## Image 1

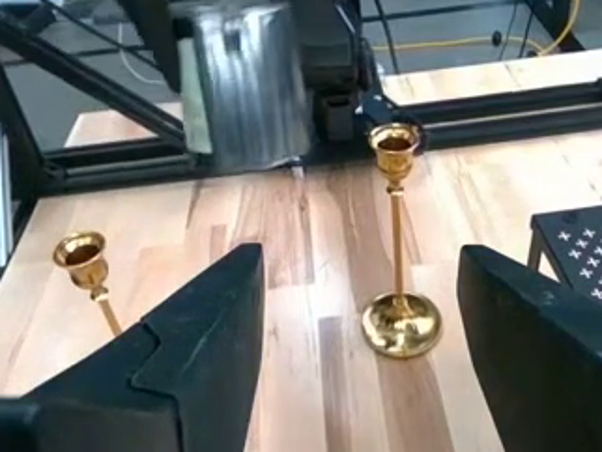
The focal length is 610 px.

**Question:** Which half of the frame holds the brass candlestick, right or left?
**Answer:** right

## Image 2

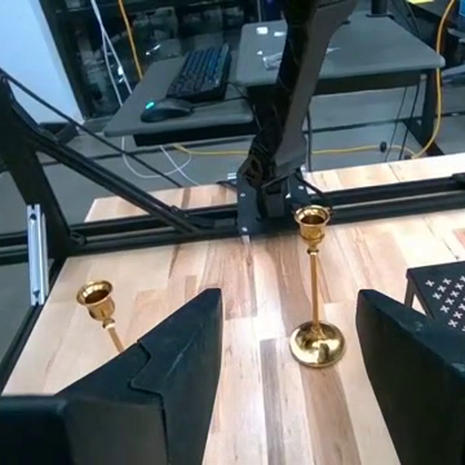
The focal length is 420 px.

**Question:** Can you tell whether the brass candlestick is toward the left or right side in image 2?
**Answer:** right

